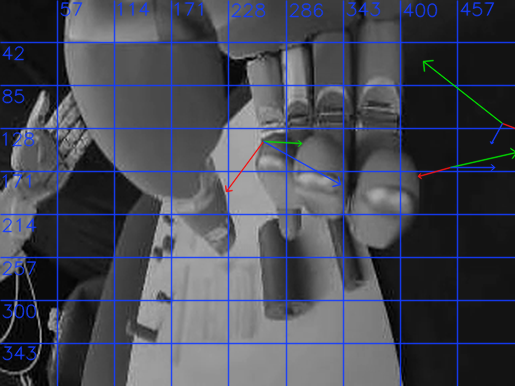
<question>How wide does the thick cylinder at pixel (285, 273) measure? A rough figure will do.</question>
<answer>31 millimetres.</answer>
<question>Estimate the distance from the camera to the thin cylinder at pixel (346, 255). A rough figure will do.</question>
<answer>128 millimetres.</answer>
